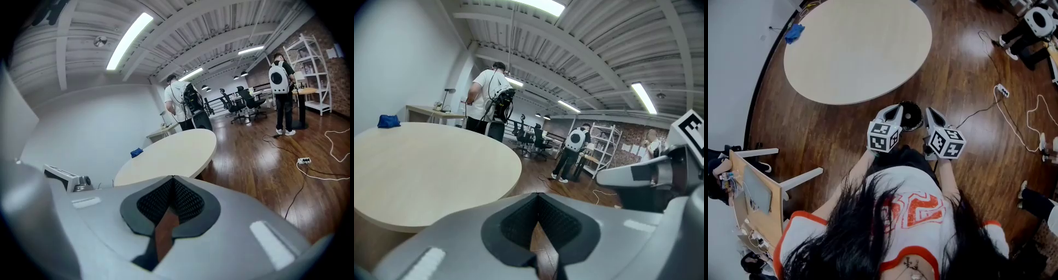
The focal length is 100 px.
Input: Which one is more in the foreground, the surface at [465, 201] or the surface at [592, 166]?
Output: surface at [465, 201]
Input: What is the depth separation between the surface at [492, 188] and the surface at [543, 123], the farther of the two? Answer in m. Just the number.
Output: 4.88
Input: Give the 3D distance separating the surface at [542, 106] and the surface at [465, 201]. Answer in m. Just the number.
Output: 5.06
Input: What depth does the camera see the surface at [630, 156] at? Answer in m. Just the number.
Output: 2.13
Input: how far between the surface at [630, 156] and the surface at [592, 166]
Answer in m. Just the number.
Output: 1.40
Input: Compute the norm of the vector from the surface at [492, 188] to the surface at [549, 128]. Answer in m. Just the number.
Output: 4.89
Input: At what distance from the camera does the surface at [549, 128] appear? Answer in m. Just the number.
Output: 4.97
